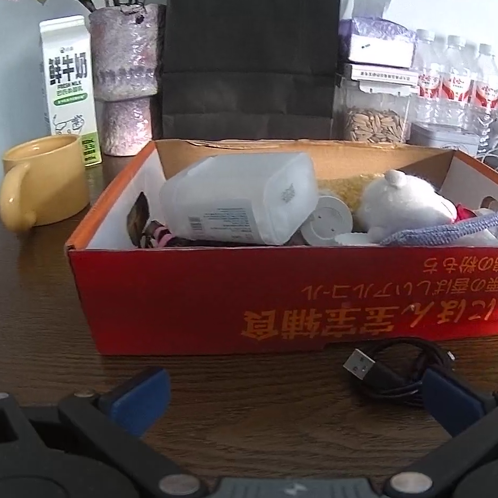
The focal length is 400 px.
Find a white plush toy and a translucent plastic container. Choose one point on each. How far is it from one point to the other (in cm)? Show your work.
White plush toy: at (398, 203), depth ≈ 24.5 cm
Translucent plastic container: at (229, 198), depth ≈ 22.1 cm
Difference in the image plane ≈ 10.3 cm
Depth difference = 24.5 - 22.1 = 2.4 cm
Straight-line distance = sqrt(difference in the image plane^2 + depth difference^2) = sqrt(10.3^2 + 2.4^2) = 10.6 cm
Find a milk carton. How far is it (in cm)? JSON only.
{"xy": [67, 64], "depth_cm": 42.8}
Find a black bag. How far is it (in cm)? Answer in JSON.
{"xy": [250, 42], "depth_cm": 49.4}
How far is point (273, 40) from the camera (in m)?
0.493
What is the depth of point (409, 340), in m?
0.216
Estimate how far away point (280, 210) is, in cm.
22.6
